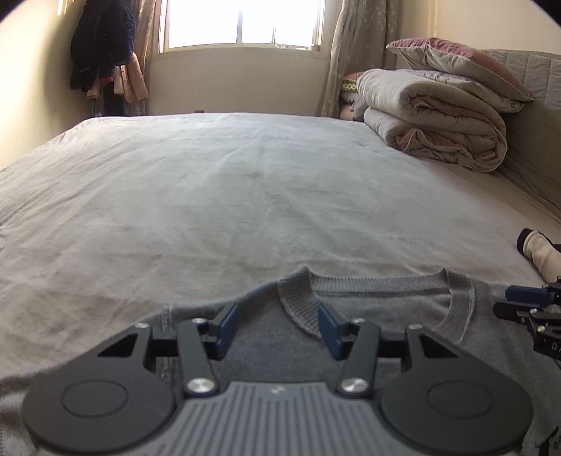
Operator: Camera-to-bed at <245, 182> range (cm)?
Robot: 39.8 centimeters
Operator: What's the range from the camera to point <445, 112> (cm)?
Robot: 62.9 centimeters
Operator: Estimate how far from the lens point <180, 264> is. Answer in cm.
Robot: 23.3 centimeters
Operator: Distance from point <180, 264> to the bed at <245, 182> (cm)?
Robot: 20.6 centimeters
